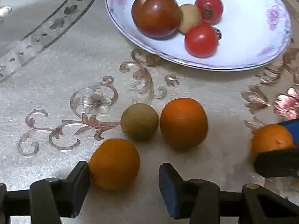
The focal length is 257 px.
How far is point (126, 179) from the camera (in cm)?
14.2
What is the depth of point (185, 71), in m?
0.212
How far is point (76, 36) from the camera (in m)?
0.235
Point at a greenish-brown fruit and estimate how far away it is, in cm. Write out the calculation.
Pixel: (139, 122)
Edge pixels: (126, 109), (153, 135)
Size in the image = √((153 - 126)² + (135 - 109)²) = 37 px
True size ≈ 2.6 cm
Depth = focal length · true size / size in the image = 257 · 2.6 / 37 = 18.1 cm
